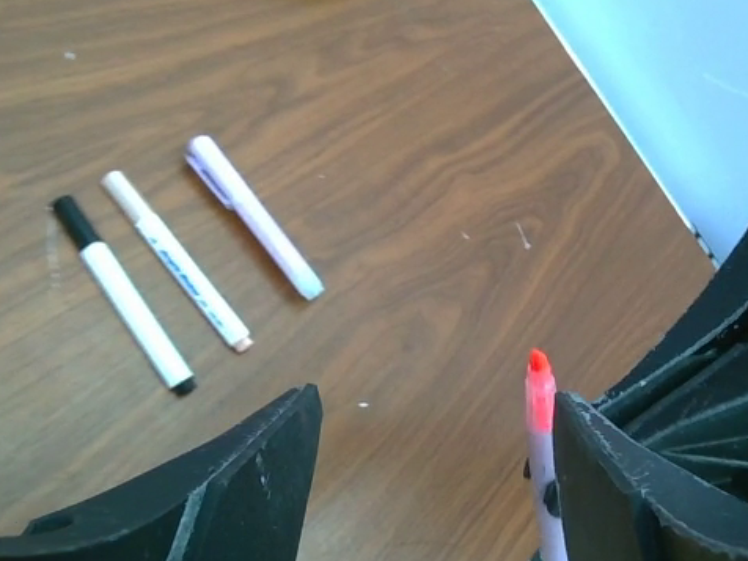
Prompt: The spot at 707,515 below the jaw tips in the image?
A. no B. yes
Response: B. yes

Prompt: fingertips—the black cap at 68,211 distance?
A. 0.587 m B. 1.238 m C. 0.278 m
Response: C. 0.278 m

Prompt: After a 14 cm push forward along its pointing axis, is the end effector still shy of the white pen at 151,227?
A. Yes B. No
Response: A. Yes

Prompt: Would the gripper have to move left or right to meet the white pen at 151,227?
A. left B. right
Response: A. left

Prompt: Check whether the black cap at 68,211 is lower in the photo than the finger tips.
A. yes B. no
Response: B. no

